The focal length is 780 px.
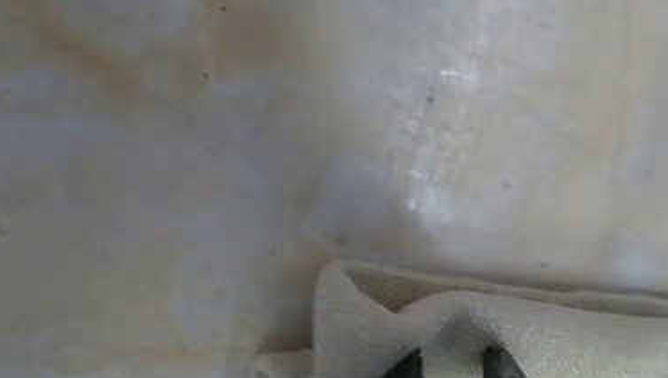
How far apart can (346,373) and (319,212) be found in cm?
3.3

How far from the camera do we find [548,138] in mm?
135

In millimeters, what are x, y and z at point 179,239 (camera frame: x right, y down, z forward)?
(-24, 8, 128)

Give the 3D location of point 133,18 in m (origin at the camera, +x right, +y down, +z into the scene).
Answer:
(-0.026, -0.023, 0.113)

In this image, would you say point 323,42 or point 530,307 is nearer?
point 323,42

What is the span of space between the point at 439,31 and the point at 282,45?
24 millimetres

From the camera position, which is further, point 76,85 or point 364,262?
point 364,262

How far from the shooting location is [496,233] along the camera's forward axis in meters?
0.14

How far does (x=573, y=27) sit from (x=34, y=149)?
0.09 metres

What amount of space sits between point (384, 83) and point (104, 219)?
0.156 feet

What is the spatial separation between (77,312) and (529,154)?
3.15 inches

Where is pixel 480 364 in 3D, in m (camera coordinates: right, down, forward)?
(0.029, 0.035, 0.150)

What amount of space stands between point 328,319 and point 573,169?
5.3 cm

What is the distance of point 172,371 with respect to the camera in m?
0.14

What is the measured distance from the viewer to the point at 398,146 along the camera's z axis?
0.13m

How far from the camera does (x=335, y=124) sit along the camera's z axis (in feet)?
0.41

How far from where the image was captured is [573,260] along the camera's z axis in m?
0.15

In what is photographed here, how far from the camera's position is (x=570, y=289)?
0.15 m

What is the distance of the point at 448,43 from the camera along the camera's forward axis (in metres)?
0.12

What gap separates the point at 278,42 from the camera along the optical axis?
11.8cm

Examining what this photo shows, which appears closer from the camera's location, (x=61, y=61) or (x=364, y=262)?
(x=61, y=61)
